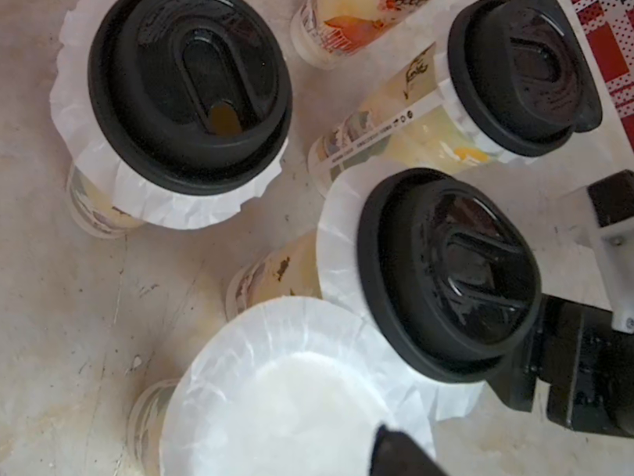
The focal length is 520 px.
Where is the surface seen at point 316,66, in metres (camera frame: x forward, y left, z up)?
(0.479, 0.003, 0.145)

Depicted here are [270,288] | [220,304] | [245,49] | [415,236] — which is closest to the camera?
[245,49]

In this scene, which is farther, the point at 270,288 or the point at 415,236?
the point at 270,288

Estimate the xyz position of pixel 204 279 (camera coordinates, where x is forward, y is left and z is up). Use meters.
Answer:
(0.382, 0.083, -0.028)

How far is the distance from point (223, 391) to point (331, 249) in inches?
2.97

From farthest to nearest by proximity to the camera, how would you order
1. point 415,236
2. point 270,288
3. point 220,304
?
point 220,304
point 270,288
point 415,236

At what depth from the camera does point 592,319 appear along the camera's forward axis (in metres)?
0.362

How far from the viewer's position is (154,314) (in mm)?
356

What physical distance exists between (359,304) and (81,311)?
0.634 feet

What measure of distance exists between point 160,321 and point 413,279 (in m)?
0.197

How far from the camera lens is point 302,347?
8.45 inches

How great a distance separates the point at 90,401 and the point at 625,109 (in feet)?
2.454

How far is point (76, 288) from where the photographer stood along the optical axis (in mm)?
328

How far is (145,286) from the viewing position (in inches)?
14.02

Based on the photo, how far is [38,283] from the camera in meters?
0.315

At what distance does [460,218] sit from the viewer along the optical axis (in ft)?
0.840

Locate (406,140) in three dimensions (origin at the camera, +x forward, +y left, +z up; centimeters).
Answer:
(35.4, -5.2, 5.9)

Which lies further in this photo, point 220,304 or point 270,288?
point 220,304

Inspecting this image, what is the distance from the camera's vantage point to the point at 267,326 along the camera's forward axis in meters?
0.206

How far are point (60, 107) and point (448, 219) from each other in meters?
0.170

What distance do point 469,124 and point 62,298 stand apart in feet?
0.861

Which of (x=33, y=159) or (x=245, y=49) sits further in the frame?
(x=33, y=159)

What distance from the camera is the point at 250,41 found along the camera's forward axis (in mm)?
211
